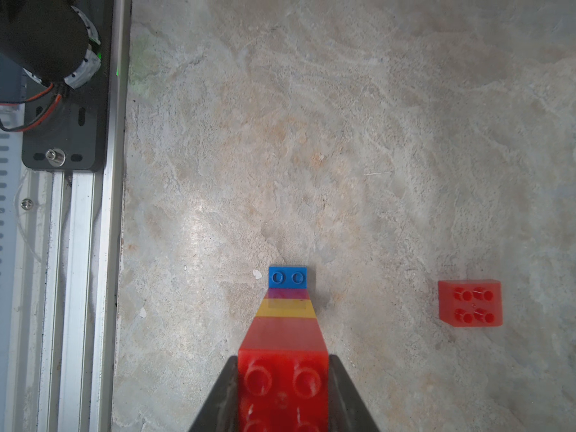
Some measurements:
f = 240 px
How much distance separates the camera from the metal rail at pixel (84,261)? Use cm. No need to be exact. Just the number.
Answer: 21
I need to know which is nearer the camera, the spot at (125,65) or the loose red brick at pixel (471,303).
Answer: loose red brick at pixel (471,303)
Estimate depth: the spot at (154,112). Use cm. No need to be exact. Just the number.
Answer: 22
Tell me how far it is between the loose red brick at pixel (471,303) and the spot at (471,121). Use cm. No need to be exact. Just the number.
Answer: 14
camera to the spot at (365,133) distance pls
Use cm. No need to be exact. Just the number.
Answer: 21
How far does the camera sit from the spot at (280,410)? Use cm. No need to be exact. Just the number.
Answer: 7
